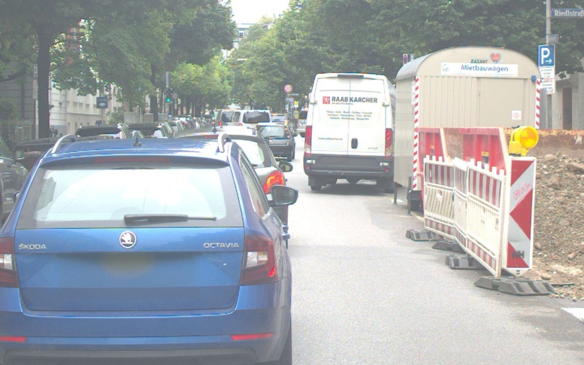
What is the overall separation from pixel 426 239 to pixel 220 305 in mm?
12996

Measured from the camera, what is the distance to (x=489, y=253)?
1492 cm

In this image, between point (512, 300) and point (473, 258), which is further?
point (473, 258)

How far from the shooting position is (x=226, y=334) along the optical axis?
781cm

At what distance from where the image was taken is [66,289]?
25.7 ft

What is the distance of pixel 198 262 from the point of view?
7849mm

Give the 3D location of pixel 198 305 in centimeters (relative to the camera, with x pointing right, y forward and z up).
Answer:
(-47, 784, -62)

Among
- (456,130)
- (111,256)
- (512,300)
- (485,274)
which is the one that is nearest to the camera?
(111,256)

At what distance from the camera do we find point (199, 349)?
7.77 meters

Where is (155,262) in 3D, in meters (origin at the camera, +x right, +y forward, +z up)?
(-0.69, 7.79, -0.40)

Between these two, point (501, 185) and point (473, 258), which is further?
point (473, 258)

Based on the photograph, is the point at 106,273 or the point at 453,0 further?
the point at 453,0

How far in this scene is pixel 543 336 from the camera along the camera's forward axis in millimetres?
11617

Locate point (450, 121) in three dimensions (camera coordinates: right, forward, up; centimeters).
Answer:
(270, 2632, 103)

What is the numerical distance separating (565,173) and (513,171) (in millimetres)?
2214

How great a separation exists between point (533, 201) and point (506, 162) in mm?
2010

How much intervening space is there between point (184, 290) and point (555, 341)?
4.34 metres

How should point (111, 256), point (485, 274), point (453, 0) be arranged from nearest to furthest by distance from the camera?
point (111, 256) < point (485, 274) < point (453, 0)

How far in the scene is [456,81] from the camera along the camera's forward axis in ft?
86.2

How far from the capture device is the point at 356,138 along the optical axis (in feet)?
111

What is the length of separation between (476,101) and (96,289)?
19.0 m

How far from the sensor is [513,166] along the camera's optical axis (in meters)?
15.9

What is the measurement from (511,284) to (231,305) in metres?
6.96
